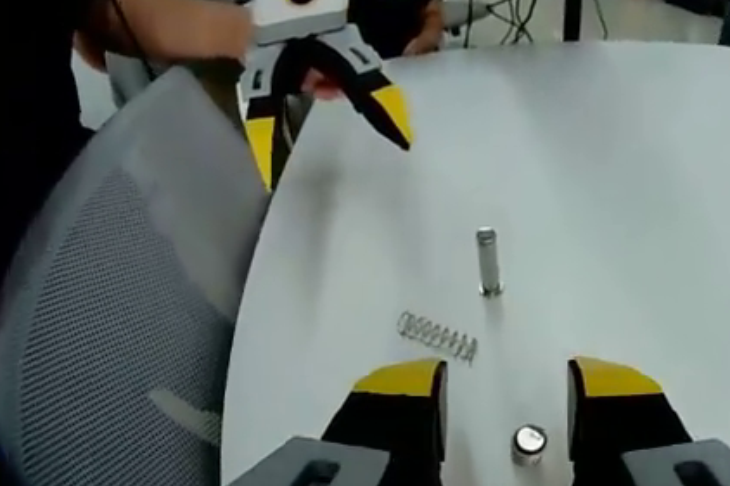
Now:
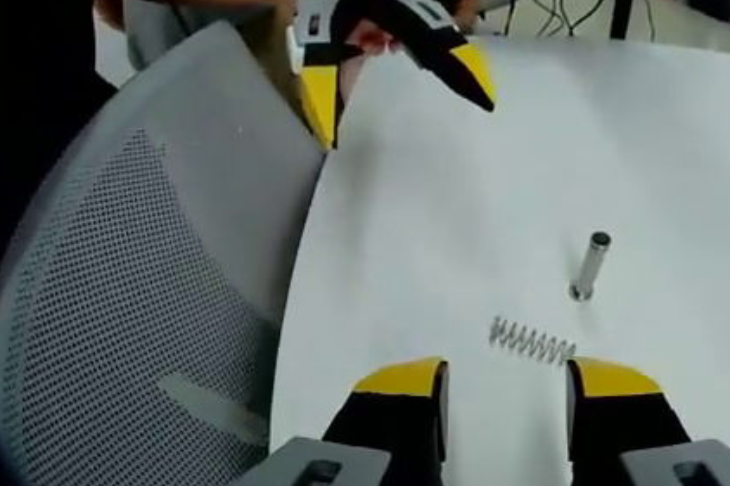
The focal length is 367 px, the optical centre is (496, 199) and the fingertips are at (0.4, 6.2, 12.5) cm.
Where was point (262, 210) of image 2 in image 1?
[223, 240]
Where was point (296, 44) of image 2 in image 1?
[242, 98]
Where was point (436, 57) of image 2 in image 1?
[364, 101]
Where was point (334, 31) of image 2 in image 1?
[275, 84]
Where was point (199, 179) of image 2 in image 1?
[170, 214]
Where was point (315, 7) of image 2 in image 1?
[259, 63]
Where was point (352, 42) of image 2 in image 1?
[304, 88]
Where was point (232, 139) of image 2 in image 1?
[198, 176]
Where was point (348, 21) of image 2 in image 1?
[295, 70]
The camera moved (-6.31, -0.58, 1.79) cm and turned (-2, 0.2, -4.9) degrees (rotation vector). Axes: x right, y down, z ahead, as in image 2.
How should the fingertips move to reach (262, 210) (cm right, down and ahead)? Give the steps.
Same point in image 1: (223, 240)
Lens distortion: too large to triangulate
Depth ≈ 24.7 cm
Right of the camera ≈ -18.5 cm
Down from the camera ≈ 0.8 cm
Offset = (right, down, depth) - fingertips = (-18.5, 0.8, 24.7) - (0.4, 6.2, 12.5) = (-18.9, -5.4, 12.2) cm
If I closed now, would that point be between the fingertips? no
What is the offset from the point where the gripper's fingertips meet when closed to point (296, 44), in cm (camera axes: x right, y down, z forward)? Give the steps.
Same point in image 1: (242, 98)
Lens distortion: too large to triangulate
Depth ≈ 17.9 cm
Right of the camera ≈ -11.8 cm
Down from the camera ≈ -9.2 cm
Offset = (right, down, depth) - fingertips = (-11.8, -9.2, 17.9) - (0.4, 6.2, 12.5) = (-12.2, -15.4, 5.4) cm
If I closed now, would that point be between the fingertips? no
